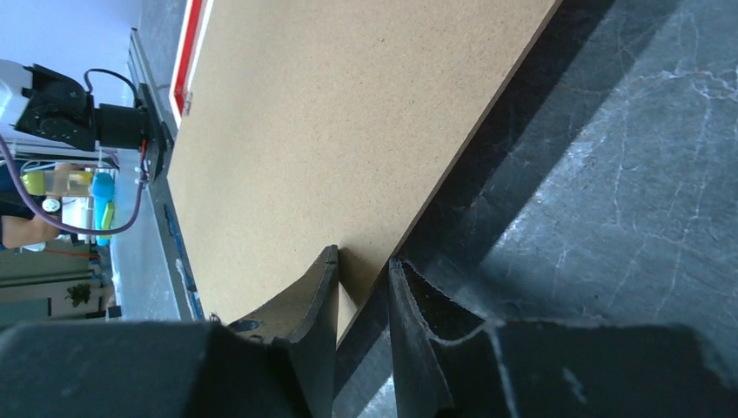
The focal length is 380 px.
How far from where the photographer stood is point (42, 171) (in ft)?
3.081

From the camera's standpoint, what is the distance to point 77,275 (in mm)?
4685

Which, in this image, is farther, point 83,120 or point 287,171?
point 83,120

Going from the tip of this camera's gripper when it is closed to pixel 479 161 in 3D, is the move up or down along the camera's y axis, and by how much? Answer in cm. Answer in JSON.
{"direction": "up", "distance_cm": 3.5}

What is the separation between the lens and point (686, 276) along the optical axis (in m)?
0.092

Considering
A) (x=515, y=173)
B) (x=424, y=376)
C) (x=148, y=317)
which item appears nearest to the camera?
(x=424, y=376)

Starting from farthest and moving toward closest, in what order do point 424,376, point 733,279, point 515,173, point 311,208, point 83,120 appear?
point 83,120 > point 311,208 > point 515,173 > point 733,279 > point 424,376

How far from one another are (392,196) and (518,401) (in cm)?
11.0

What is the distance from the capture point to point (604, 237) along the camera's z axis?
4.15 inches

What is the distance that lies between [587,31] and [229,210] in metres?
0.229

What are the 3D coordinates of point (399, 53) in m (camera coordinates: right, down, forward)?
(0.012, -0.060, 0.143)

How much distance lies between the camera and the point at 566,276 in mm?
114

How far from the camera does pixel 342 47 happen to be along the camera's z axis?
0.561 feet

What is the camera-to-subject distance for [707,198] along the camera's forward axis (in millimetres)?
89

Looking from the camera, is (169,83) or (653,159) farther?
(169,83)

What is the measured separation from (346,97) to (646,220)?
0.393 ft

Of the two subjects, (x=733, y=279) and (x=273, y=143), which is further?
(x=273, y=143)

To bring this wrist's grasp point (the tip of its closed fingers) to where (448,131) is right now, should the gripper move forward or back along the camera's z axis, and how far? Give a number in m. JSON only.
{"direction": "back", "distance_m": 0.027}

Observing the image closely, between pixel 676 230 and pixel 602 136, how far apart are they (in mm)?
31

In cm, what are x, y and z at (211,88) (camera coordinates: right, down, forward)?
(-12.7, -10.0, 30.6)

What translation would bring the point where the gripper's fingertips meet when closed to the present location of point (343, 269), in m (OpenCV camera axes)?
(-0.009, 0.008, 0.011)

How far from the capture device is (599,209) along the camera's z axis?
0.349 feet

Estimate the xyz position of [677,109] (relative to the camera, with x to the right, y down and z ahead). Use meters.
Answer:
(0.077, -0.025, 0.093)

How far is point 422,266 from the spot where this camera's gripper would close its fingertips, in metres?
0.026

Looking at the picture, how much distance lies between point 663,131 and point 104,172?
1.106 metres

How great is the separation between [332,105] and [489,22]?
0.269 feet

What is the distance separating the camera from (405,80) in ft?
0.458
